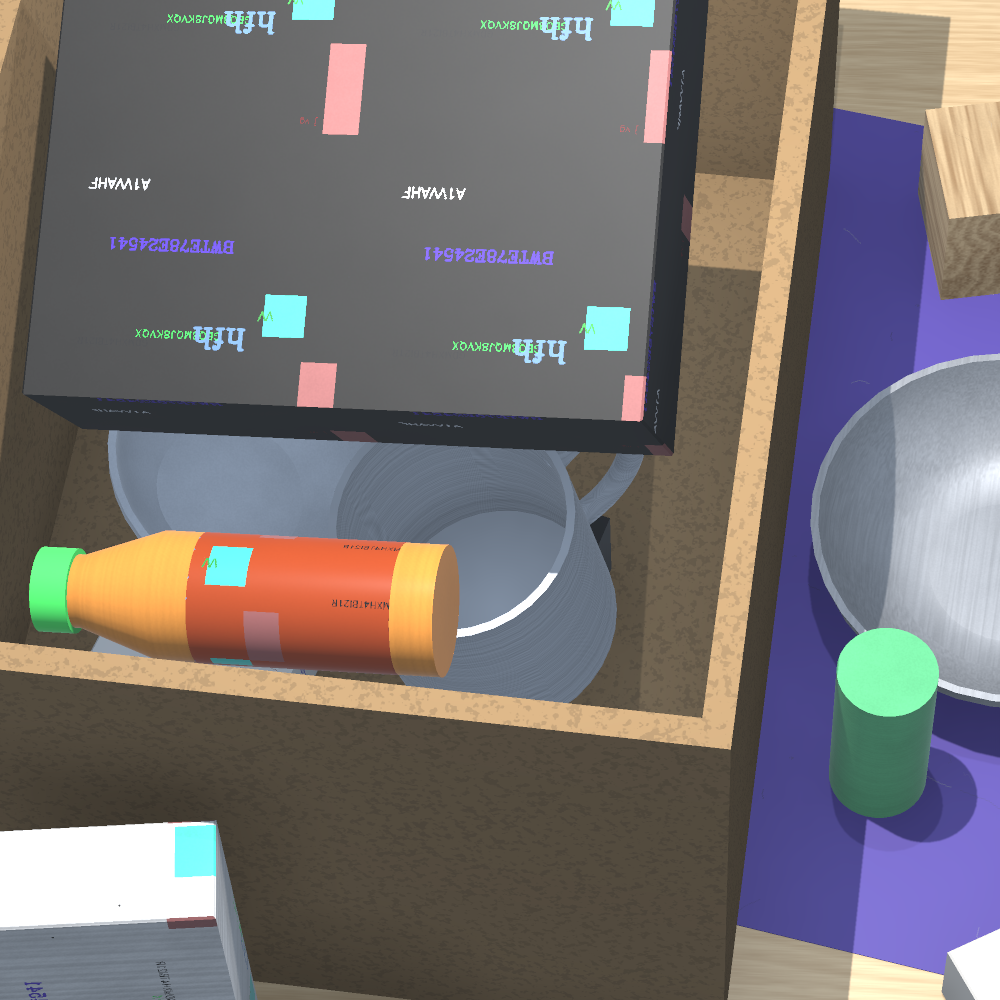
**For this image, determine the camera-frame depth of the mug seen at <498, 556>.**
approx. 1.40 m

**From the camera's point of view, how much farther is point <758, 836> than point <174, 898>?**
approx. 0.18 m

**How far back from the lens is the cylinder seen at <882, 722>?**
approx. 1.32 m

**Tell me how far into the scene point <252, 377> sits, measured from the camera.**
approx. 1.24 m

